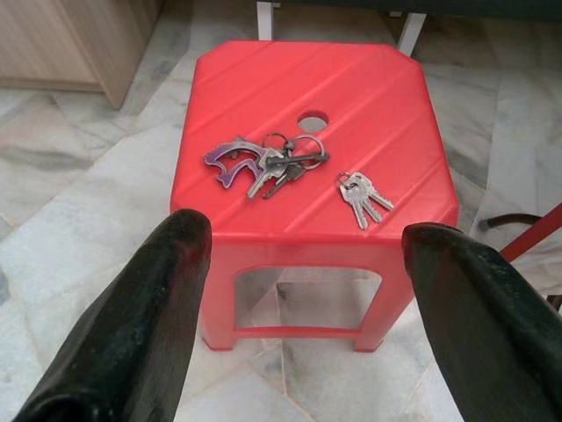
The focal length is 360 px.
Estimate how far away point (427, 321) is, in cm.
9.0
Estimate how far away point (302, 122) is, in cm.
35.7
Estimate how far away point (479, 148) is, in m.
0.888
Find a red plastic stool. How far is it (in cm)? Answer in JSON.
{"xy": [255, 88], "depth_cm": 37.7}
